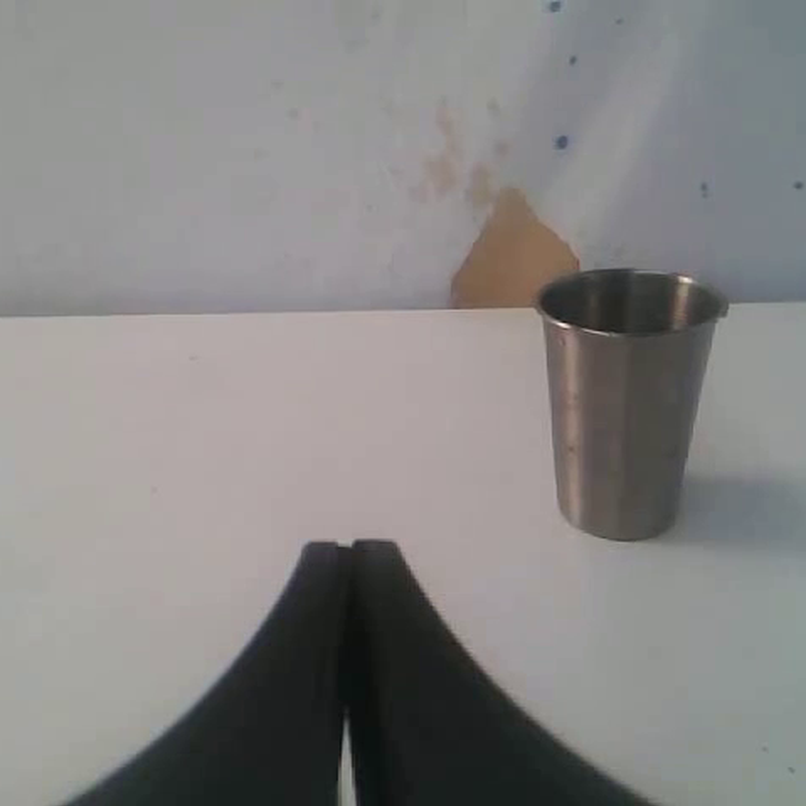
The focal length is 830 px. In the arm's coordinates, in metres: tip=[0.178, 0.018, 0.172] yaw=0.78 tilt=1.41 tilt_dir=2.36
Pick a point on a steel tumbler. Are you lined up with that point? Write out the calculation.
Steel tumbler: pixel (628, 404)
Going straight down, the gripper lands: below the picture
Offset right in the picture ~ 0.127 m
Offset up in the picture ~ 0.240 m
Picture right, in the arm's axes = (cos(yaw), sin(yaw)) = (cos(0.78), sin(0.78)) = (0.711, 0.703)
Picture up, in the arm's axes = (-sin(yaw), cos(yaw)) = (-0.703, 0.711)
Move = offset right * picture right + offset up * picture up = 0.127 * (0.711, 0.703) + 0.240 * (-0.703, 0.711) = (-0.078, 0.260) m
Goal = tip + move = (0.178, 0.018) + (-0.078, 0.260) = (0.100, 0.278) m
Distance to move = sqrt((-0.078)**2 + 0.260**2) = 0.271 m
Lined up (within 0.02 m)? 0.271 >= 0.02, so no
